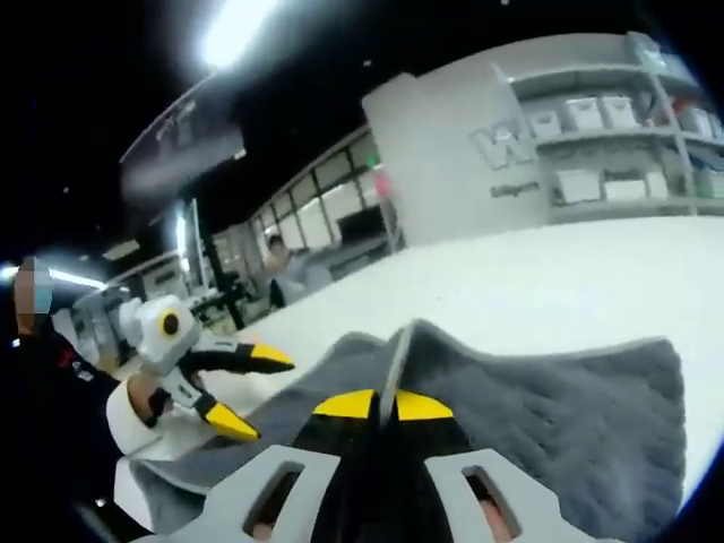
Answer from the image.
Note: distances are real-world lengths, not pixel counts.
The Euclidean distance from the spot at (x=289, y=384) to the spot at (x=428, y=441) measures 23.6 cm.
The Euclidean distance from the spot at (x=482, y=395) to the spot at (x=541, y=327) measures 11.7 cm.
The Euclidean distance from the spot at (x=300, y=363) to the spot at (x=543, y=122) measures 219.5 cm.
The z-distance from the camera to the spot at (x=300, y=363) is 31.1 cm.
